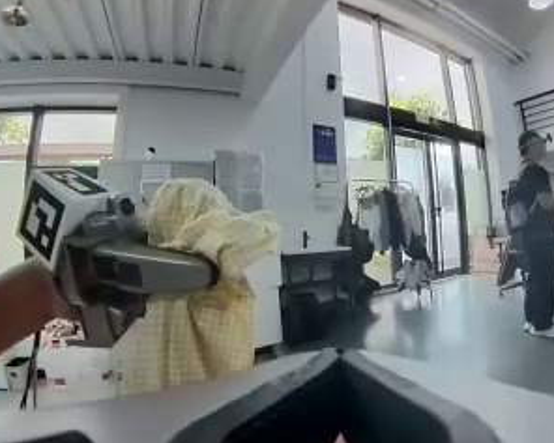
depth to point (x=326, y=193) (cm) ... 319
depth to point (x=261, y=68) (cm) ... 232
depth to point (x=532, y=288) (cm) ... 163
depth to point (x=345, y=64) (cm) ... 376
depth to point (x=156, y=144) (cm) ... 271
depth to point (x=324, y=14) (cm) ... 327
